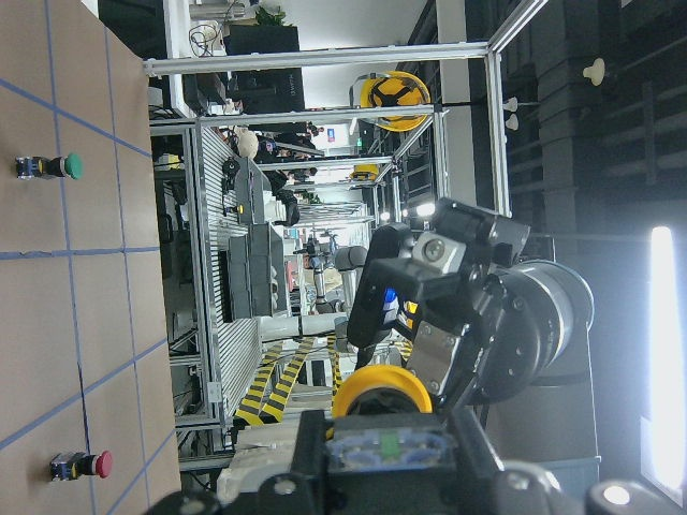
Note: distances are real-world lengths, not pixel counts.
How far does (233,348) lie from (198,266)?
47.8cm

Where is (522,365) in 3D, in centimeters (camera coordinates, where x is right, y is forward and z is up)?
(9.3, 26.5, -5.8)

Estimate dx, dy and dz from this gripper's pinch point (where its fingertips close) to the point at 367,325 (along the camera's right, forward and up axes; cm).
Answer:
(0.1, 15.5, 1.5)

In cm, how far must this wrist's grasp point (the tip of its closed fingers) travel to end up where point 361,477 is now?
2.9

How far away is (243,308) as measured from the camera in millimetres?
1959

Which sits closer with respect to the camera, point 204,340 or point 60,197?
point 60,197

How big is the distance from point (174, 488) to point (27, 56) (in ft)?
3.49

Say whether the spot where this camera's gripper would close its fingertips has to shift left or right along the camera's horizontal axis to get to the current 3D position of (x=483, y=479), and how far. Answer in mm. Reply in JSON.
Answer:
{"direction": "right", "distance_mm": 20}

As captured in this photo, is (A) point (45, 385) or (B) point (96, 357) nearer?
(A) point (45, 385)

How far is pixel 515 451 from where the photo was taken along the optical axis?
37.8 centimetres

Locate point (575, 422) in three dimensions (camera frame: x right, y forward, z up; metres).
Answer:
(0.169, 0.367, -0.123)

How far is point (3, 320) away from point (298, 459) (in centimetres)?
69.0

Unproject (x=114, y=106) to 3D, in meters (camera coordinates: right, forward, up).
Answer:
(-0.496, 1.053, 0.319)

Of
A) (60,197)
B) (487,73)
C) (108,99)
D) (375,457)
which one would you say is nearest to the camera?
(375,457)

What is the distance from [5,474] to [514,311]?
69.4 centimetres

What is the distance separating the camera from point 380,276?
0.26 m

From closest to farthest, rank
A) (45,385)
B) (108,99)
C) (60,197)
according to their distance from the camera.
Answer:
(45,385), (60,197), (108,99)

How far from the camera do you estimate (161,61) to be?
119.4 cm

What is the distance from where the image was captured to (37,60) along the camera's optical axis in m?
0.77

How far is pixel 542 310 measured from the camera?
0.29 m

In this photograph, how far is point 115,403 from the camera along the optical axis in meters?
0.98

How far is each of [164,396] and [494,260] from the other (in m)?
1.22

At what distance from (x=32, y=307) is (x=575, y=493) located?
2.391 feet

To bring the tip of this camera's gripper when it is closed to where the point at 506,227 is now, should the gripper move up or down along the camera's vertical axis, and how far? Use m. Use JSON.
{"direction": "up", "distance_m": 0.073}

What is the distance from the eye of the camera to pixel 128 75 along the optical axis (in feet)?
3.74

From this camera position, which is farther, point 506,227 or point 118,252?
point 118,252

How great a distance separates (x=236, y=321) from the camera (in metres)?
2.17
